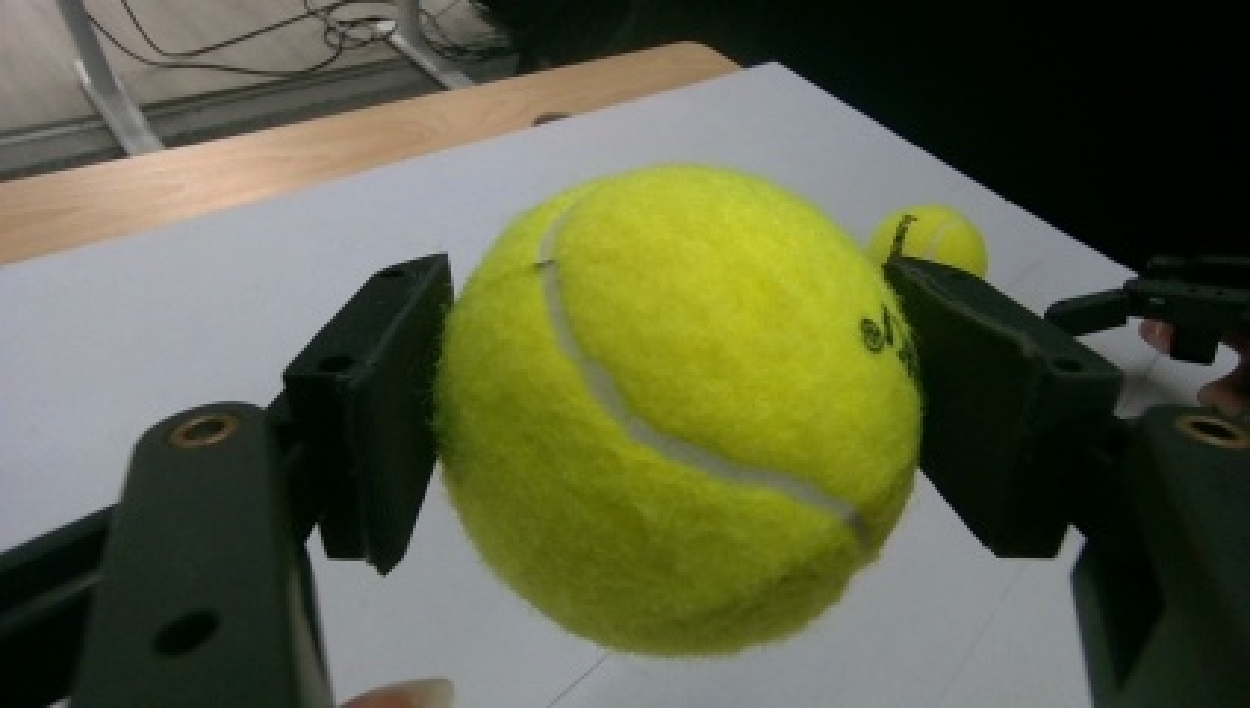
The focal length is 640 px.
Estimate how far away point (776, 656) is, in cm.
23.7
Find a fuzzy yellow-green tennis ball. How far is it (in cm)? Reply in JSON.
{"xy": [679, 396], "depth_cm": 5.9}
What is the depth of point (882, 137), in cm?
55.7
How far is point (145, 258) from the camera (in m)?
0.308
